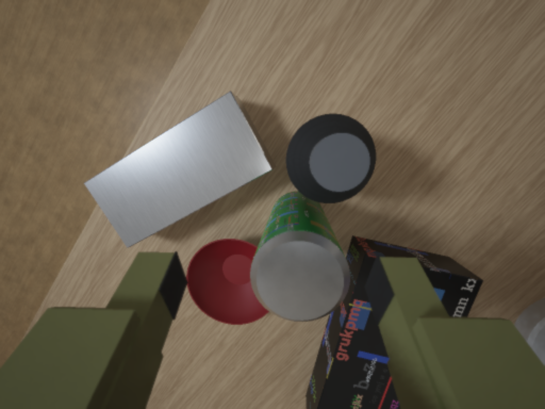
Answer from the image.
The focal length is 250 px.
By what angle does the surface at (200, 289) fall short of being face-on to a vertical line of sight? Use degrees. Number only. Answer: 49
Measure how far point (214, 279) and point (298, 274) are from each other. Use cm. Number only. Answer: 17
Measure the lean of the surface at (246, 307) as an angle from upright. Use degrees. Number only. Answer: 44
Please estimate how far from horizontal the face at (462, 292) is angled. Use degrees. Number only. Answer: 0
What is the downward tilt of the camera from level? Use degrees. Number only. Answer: 77
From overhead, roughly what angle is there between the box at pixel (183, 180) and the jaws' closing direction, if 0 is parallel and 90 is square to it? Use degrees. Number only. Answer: 29
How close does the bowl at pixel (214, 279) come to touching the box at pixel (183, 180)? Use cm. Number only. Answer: 3
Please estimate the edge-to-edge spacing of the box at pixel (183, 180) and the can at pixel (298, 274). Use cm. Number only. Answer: 3
